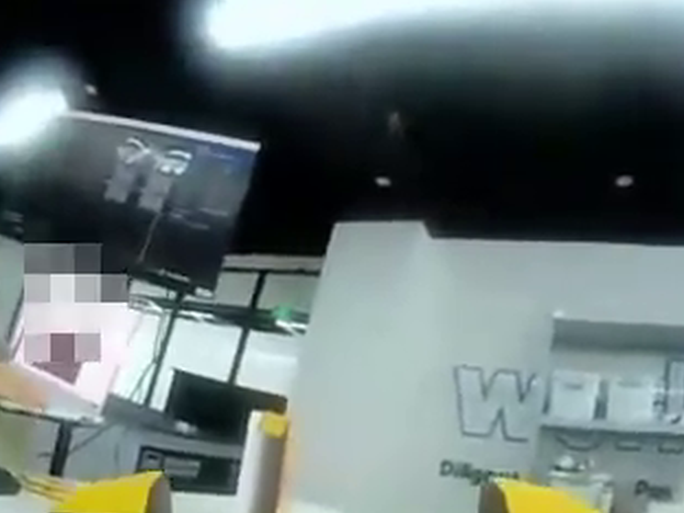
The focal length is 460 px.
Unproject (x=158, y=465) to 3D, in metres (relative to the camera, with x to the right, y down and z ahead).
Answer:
(-1.009, 1.160, 2.240)

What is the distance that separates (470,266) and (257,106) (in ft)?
5.93

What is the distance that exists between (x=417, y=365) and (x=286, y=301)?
1769 millimetres

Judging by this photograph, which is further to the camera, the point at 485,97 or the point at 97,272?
the point at 485,97

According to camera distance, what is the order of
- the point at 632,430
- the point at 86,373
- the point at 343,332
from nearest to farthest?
1. the point at 86,373
2. the point at 632,430
3. the point at 343,332

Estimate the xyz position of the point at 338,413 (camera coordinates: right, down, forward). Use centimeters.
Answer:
(-1.8, 106.5, 302.7)

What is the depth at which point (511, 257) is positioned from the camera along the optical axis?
3.11 meters

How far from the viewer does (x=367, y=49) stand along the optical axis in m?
2.31

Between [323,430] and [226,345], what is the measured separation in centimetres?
176.0

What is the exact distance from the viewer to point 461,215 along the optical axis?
340.5cm

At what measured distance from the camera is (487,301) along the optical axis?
302.9cm

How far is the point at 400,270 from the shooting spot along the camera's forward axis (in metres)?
3.35

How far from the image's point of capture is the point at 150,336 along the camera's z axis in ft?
15.73

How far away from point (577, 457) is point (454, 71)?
2212mm

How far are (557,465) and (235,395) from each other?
2628 millimetres

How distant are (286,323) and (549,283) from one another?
7.853 feet

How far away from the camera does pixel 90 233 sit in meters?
0.91

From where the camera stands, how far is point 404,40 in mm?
2221

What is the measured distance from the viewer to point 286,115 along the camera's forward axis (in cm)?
286.5

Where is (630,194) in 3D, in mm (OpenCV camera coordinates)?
(1994, -440, 2741)

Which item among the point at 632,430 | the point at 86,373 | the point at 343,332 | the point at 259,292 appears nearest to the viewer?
the point at 86,373

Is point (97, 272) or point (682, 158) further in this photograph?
point (682, 158)

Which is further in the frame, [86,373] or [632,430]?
[632,430]
